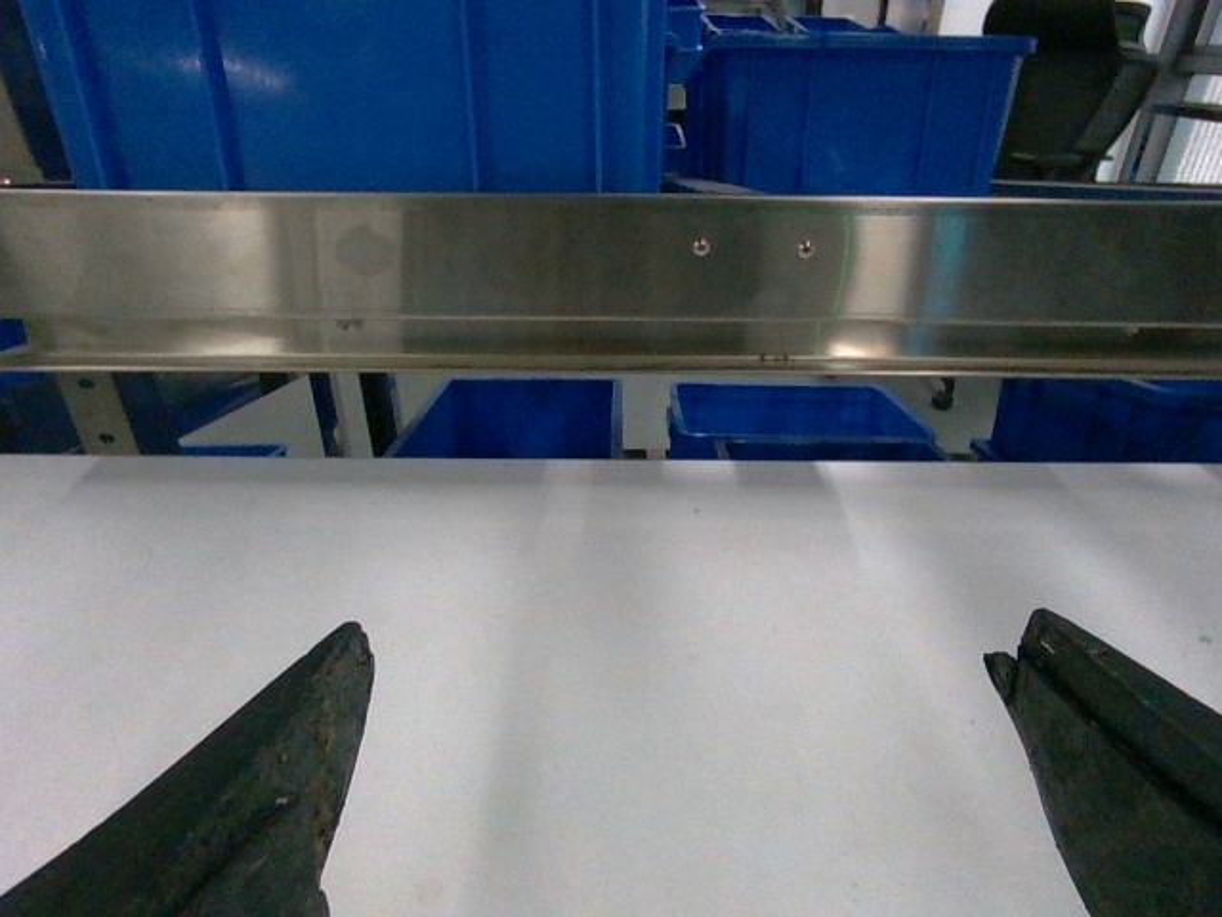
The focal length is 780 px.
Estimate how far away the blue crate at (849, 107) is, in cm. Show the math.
Actual size ~ 34.9 cm
Endpoints: (687, 99), (1005, 116)
Size in the image = sqrt((1005 - 687)**2 + (116 - 99)**2) = 318 px
Distance = focal length * actual size / size in the image = 780 * 34.9 / 318 = 85.6 cm
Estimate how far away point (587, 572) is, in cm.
42.9
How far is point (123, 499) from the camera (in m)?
0.481
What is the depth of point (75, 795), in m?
0.305
